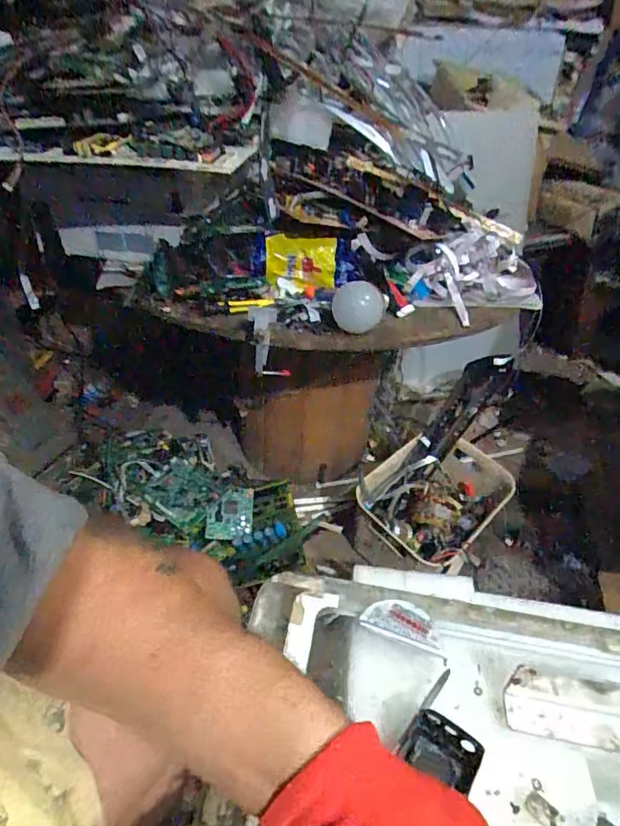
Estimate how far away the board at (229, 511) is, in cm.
92.6
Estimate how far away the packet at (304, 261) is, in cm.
71.7
